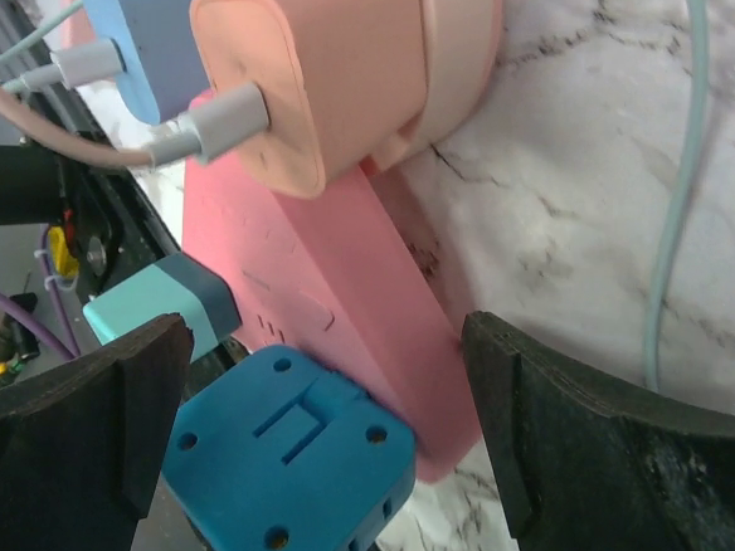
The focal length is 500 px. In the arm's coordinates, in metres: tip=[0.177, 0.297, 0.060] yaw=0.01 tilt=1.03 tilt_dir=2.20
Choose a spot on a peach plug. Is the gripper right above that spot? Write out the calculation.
Peach plug: at (317, 79)
Where the gripper would land: (325, 323)
Gap right in the picture ≈ 0.038 m
Gap up in the picture ≈ 0.058 m
Picture right, in the arm's axes = (cos(yaw), sin(yaw)) = (cos(0.01), sin(0.01)) = (1.000, 0.010)
Picture up, in the arm's axes = (-sin(yaw), cos(yaw)) = (-0.010, 1.000)
Move = gap right * picture right + gap up * picture up = 0.038 * (1.000, 0.010) + 0.058 * (-0.010, 1.000) = (0.037, 0.058) m
New position = tip + move = (0.177, 0.297) + (0.037, 0.058) = (0.214, 0.355) m
Length of the move = sqrt(0.037^2 + 0.058^2) = 0.069 m
Lined up (within 0.02 m)? 0.069 >= 0.02, so no
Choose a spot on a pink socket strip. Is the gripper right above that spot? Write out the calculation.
Pink socket strip: at (317, 281)
Where the gripper would land: (325, 323)
Gap right in the picture ≈ 0.004 m
Gap up in the picture ≈ 0.014 m
Picture right, in the arm's axes = (cos(yaw), sin(yaw)) = (cos(0.01), sin(0.01)) = (1.000, 0.010)
Picture up, in the arm's axes = (-sin(yaw), cos(yaw)) = (-0.010, 1.000)
Move = gap right * picture right + gap up * picture up = 0.004 * (1.000, 0.010) + 0.014 * (-0.010, 1.000) = (0.004, 0.014) m
New position = tip + move = (0.177, 0.297) + (0.004, 0.014) = (0.181, 0.311) m
Length of the move = sqrt(0.004^2 + 0.014^2) = 0.015 m
Lined up (within 0.02 m)? 0.015 < 0.02, so yes
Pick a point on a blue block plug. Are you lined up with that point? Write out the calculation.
Blue block plug: at (292, 456)
Where the gripper would land: (325, 323)
Gap right in the picture ≈ 0.005 m, ignoring height (the point only appears left of the landing spot because of the viewpoint)
Gap up in the picture ≈ -0.033 m
Picture right, in the arm's axes = (cos(yaw), sin(yaw)) = (cos(0.01), sin(0.01)) = (1.000, 0.010)
Picture up, in the arm's axes = (-sin(yaw), cos(yaw)) = (-0.010, 1.000)
Move = gap right * picture right + gap up * picture up = 0.005 * (1.000, 0.010) + (-0.033) * (-0.010, 1.000) = (0.005, -0.033) m
New position = tip + move = (0.177, 0.297) + (0.005, -0.033) = (0.182, 0.264) m
Length of the move = sqrt(0.005^2 + (-0.033)^2) = 0.033 m
Lined up (within 0.02 m)? 0.033 >= 0.02, so no
